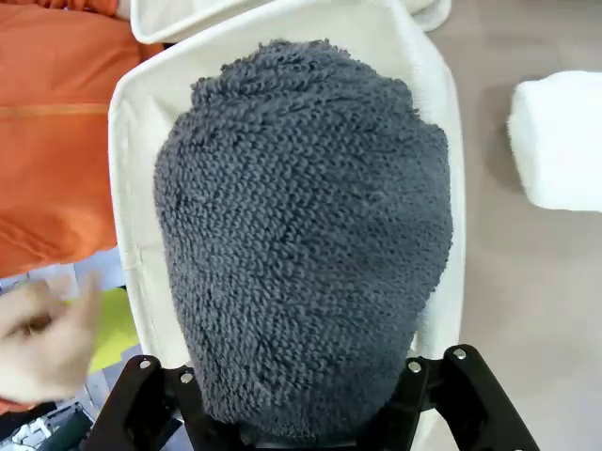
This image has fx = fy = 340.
### Pixel <459, 88> further away than pixel <332, 332>?
(A) No
(B) Yes
B

### I want to know how far pixel <332, 332> is from pixel <459, 88>.
(A) 0.219 metres
(B) 0.059 metres
(C) 0.114 metres
A

### Which of these two is further from the camera: pixel <372, 13>, pixel <321, 416>?
(A) pixel <321, 416>
(B) pixel <372, 13>
B

### Depth of pixel <411, 277> from the viewer?
(A) 0.181 metres
(B) 0.086 metres
B

### please estimate depth for pixel <476, 270>
(A) 0.163 metres
(B) 0.238 metres
B

### What is the depth value of pixel <197, 160>?
(A) 0.134 metres
(B) 0.045 metres
(C) 0.078 metres
(D) 0.026 metres
C

